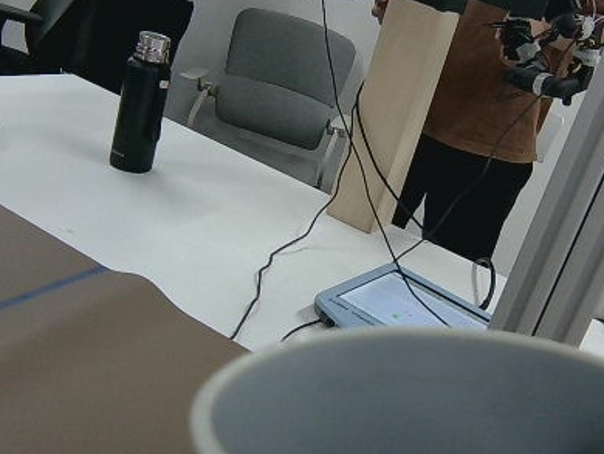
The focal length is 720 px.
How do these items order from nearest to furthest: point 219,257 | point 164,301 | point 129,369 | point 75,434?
point 75,434, point 129,369, point 164,301, point 219,257

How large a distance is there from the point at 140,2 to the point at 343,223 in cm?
138.3

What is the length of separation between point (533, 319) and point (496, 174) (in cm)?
112.0

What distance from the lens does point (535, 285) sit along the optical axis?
1.563 ft

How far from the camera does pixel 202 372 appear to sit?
609mm

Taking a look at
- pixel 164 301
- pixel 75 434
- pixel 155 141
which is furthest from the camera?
pixel 155 141

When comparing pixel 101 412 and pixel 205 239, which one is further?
pixel 205 239

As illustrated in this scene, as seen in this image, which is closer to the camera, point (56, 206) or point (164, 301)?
point (164, 301)

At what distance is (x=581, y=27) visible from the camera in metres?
1.034

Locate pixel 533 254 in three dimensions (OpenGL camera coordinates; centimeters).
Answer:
(15.6, -1.9, -47.3)

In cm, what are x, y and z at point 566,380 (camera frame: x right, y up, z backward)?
(5.4, -3.2, -14.4)

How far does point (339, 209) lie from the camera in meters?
1.262

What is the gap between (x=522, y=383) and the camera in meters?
0.150

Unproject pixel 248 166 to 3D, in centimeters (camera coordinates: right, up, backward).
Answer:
(-10.2, 11.7, -139.3)

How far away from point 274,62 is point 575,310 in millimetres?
2131

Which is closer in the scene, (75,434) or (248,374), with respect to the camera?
(248,374)

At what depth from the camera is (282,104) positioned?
2438mm

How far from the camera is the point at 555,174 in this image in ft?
1.493

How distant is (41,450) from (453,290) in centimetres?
73.9

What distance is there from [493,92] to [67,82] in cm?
90.6

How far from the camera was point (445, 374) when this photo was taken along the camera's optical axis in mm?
153

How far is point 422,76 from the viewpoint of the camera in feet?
3.765

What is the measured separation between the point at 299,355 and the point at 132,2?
2336mm
